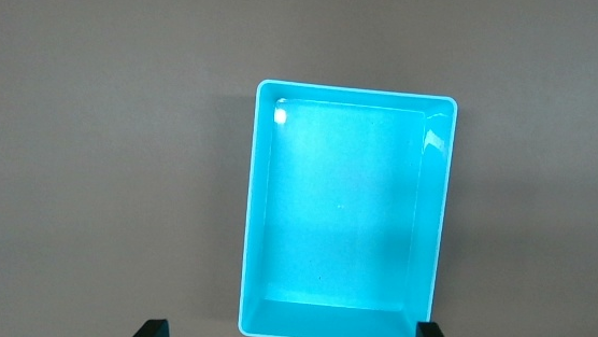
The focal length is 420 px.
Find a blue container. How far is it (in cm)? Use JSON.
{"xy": [350, 164], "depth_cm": 60.5}
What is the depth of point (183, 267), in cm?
61.9
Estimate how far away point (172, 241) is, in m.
0.615
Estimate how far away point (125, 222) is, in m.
0.611
